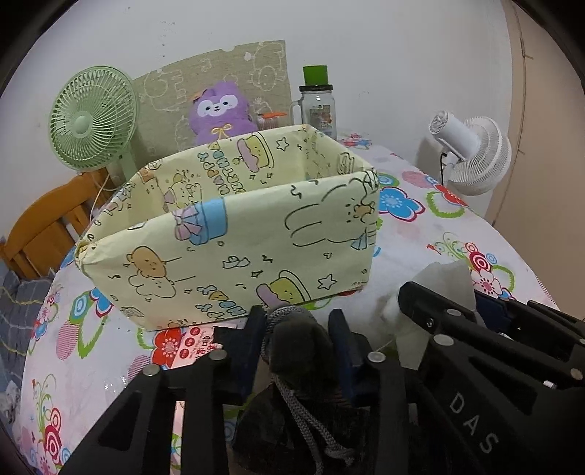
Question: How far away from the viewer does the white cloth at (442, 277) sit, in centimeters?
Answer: 10.6 cm.

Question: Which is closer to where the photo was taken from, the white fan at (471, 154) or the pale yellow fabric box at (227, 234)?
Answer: The pale yellow fabric box.

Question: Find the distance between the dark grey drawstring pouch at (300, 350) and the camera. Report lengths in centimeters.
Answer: 9.5 cm.

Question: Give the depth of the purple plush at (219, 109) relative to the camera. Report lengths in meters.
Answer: 0.381 m.

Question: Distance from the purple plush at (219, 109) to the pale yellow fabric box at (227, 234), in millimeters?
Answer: 422 mm.

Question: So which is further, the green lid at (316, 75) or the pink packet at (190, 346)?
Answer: The green lid.

